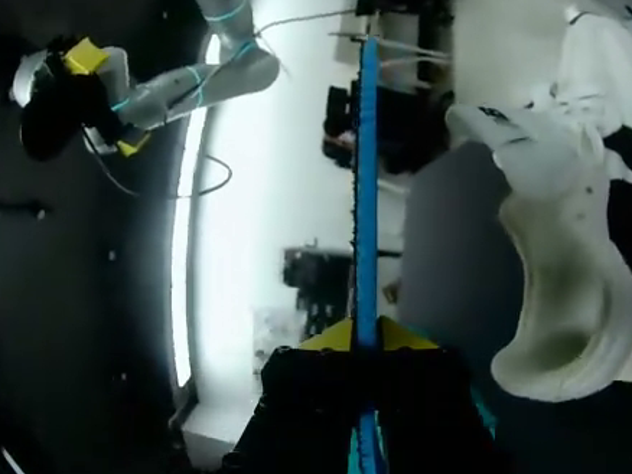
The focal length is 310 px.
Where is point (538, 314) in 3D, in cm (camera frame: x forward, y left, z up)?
(16.1, -14.6, -5.8)

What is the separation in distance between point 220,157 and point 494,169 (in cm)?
323.9

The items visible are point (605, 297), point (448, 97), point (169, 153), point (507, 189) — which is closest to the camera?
point (605, 297)

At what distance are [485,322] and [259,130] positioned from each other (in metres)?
3.209

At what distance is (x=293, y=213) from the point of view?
3.203 meters

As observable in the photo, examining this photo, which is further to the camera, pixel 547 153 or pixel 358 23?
pixel 358 23

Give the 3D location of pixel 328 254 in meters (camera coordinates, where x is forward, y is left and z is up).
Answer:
(2.791, -0.110, -0.159)

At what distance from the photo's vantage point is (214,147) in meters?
3.217

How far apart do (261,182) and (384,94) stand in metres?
1.621

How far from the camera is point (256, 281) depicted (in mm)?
3278

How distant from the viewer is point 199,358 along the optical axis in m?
3.431

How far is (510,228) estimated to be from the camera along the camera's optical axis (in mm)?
166

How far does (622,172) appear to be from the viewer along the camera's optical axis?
0.099 metres

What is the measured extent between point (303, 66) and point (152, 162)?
1999 mm

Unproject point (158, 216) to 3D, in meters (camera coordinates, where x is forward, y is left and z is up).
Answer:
(3.016, 1.740, 0.172)

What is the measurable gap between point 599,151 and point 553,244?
73 mm

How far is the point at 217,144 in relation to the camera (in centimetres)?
321.4

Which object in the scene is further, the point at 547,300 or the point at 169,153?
the point at 169,153

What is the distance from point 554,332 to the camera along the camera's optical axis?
155 millimetres

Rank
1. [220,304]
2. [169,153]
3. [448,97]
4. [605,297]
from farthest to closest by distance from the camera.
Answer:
1. [220,304]
2. [169,153]
3. [448,97]
4. [605,297]

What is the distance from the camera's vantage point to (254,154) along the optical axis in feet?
10.480

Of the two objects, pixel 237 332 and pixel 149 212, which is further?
pixel 237 332

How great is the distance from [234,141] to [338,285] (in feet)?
6.254
